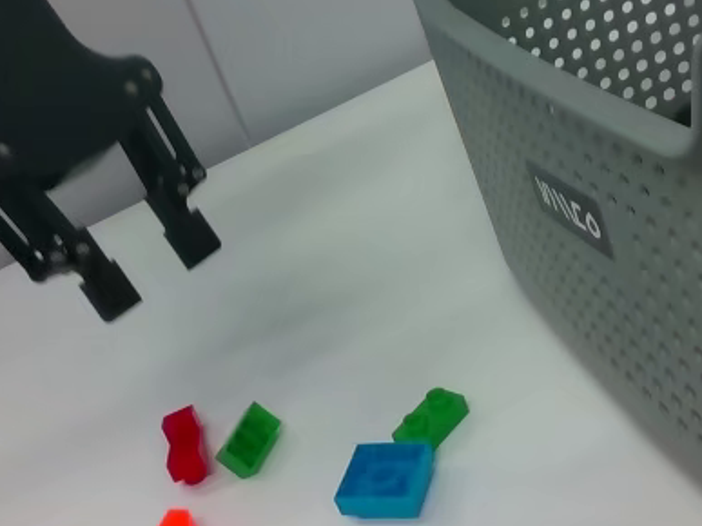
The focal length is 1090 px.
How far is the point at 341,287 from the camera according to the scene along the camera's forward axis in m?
0.584

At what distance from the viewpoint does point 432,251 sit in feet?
1.908

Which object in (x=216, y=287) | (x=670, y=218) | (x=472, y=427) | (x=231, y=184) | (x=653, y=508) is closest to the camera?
(x=670, y=218)

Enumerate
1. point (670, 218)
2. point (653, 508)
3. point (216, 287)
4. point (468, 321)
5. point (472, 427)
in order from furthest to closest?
point (216, 287) > point (468, 321) > point (472, 427) > point (653, 508) > point (670, 218)

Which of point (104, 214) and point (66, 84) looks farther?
point (104, 214)

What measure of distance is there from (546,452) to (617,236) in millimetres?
123

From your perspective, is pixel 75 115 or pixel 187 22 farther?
pixel 187 22

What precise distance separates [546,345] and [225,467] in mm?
149

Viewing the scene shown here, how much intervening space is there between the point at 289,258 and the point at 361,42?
0.252 meters

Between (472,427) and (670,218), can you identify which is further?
(472,427)

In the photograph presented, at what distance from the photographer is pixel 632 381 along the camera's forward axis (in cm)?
39.1

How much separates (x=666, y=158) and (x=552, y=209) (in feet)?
0.391

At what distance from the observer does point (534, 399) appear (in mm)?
454

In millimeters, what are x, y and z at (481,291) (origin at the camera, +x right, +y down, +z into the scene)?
(63, 14, 534)

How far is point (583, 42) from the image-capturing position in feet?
1.722

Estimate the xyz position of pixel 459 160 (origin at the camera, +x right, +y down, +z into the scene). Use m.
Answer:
(0.065, -0.062, 0.660)

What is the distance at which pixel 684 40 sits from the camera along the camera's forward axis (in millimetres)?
540

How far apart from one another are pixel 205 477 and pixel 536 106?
23.5cm

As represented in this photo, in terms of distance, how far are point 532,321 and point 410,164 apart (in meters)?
0.206

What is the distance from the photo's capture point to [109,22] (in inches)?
29.74

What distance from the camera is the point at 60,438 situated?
0.558 metres

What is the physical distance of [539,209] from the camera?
40.4 cm

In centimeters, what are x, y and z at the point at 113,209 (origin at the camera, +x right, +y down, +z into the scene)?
(-17.5, -3.9, 80.7)
